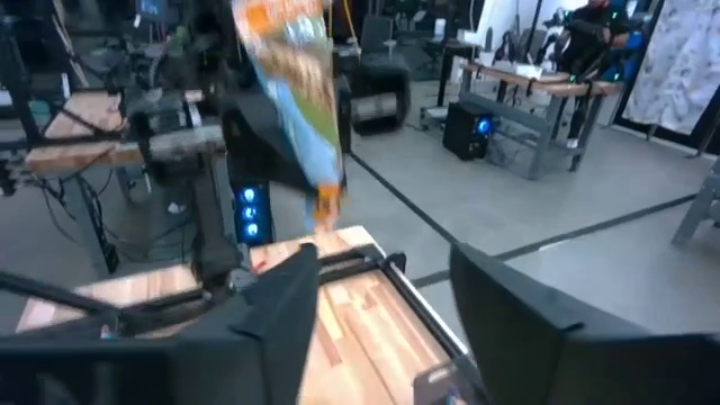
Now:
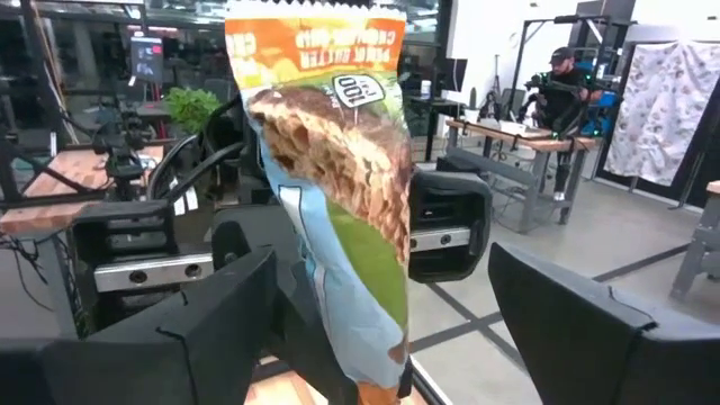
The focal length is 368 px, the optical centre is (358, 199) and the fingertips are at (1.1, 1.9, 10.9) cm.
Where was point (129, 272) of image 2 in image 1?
[171, 147]
